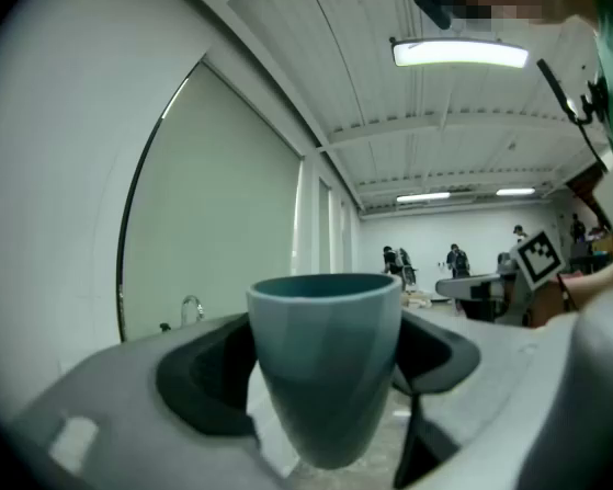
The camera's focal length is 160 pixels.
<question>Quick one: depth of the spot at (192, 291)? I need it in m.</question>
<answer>0.832 m.</answer>
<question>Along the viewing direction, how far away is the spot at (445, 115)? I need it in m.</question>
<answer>1.174 m.</answer>
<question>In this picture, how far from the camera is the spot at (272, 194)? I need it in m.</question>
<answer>1.523 m.</answer>
